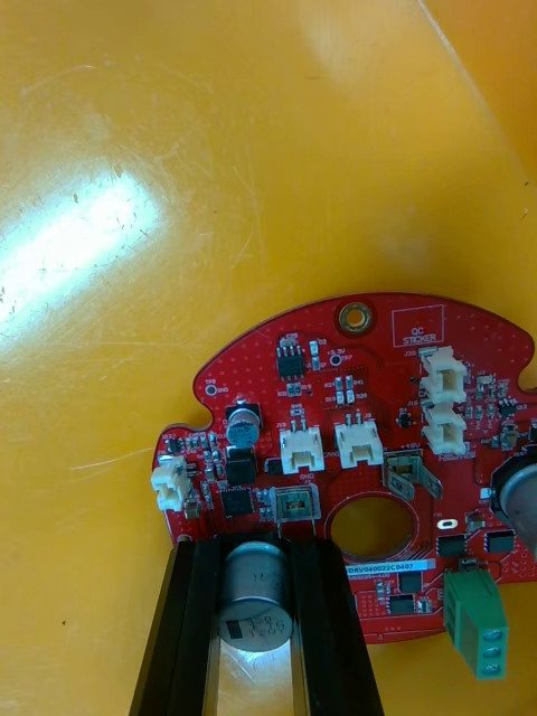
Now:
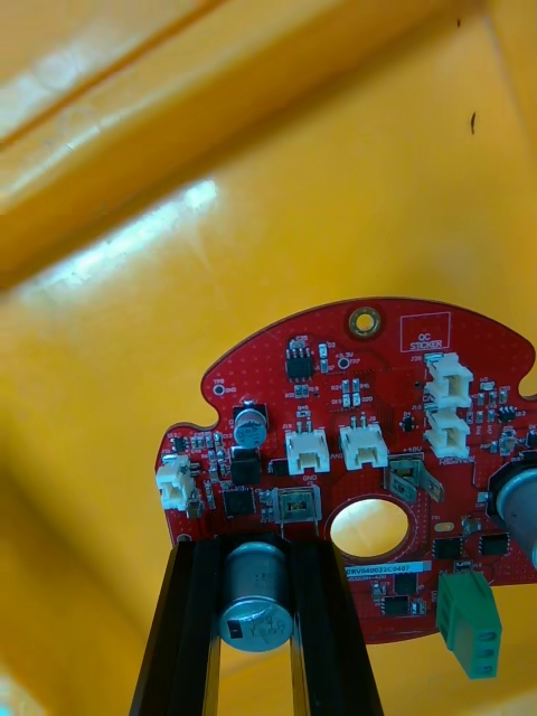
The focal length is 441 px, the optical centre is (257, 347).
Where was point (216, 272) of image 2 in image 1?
out of view
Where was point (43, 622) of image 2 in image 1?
out of view
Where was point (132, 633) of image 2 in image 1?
out of view
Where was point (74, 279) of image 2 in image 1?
out of view
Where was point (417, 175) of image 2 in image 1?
out of view
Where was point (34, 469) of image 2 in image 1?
out of view
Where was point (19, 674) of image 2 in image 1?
out of view
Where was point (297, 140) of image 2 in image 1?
out of view
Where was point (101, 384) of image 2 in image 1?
out of view
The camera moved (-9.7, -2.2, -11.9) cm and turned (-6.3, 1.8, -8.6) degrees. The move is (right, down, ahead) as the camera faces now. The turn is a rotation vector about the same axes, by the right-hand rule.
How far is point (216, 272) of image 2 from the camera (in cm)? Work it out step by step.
In image 1: out of view, so can't triangulate
Depth by eye ≈ 20.3 cm
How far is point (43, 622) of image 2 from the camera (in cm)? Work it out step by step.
In image 1: out of view, so can't triangulate
Depth by eye ≈ 22.1 cm
